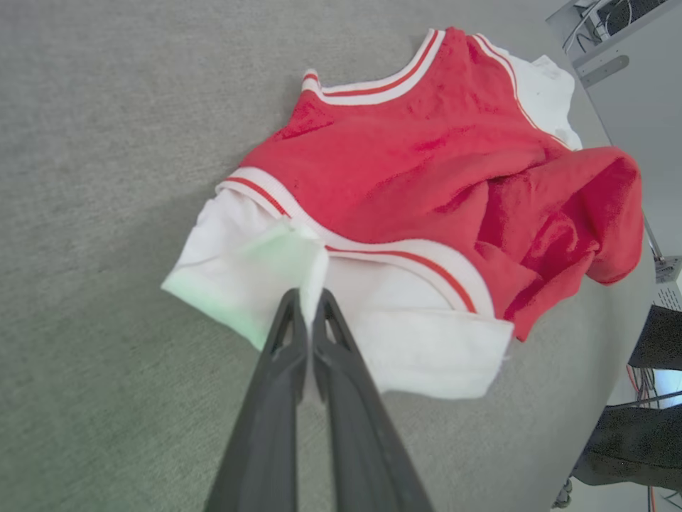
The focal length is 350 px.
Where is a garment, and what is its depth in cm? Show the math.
Pixel: (423, 169)
Endpoints: (289, 121), (539, 315)
Apparent size = √((539 - 289)² + (315 - 121)²) = 316 px
True size ≈ 20.7 cm
Depth = focal length × true size / apparent size = 350 × 20.7 / 316 = 22.9 cm
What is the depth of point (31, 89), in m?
0.15
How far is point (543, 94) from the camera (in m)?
0.36
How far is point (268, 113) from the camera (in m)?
0.20
